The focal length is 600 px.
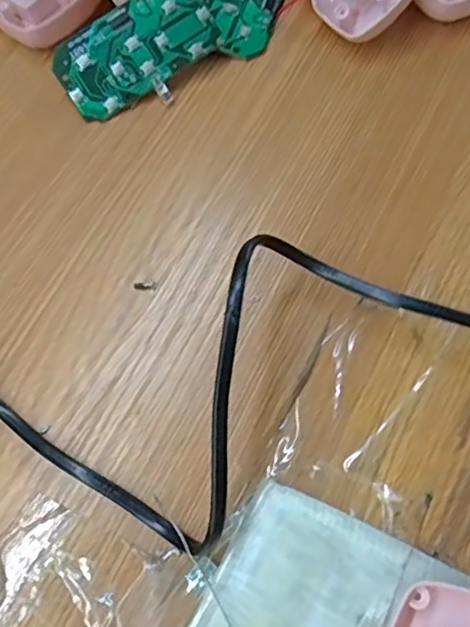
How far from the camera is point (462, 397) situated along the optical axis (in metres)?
0.222

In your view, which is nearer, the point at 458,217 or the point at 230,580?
the point at 230,580

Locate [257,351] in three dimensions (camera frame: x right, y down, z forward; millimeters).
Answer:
(9, 15, 238)

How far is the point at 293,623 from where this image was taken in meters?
0.197

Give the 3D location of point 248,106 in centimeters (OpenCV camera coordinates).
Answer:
(0.7, -9.6, 27.8)

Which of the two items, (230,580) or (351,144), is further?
(351,144)

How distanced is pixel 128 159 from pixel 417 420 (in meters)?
0.167

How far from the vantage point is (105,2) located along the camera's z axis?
29.0cm

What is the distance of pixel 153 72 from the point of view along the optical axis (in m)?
0.278

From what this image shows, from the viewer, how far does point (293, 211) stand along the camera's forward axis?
10.15 inches

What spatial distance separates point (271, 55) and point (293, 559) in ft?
0.740

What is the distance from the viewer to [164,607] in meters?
0.205

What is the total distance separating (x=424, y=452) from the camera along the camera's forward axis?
21.8 centimetres

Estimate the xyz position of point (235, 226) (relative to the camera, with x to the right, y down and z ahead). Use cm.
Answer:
(0.1, -3.7, 25.7)

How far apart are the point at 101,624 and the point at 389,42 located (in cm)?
27.7

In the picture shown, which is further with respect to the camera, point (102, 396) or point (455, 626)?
point (102, 396)

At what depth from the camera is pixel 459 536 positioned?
20.7cm

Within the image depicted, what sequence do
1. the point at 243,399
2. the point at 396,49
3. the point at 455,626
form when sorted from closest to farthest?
1. the point at 455,626
2. the point at 243,399
3. the point at 396,49

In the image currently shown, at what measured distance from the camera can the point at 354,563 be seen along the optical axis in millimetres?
201

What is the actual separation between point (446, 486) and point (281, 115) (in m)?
0.174

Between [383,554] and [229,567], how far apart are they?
0.053 meters

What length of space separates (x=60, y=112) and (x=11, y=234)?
0.064 m

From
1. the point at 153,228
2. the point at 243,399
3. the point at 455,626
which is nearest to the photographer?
the point at 455,626
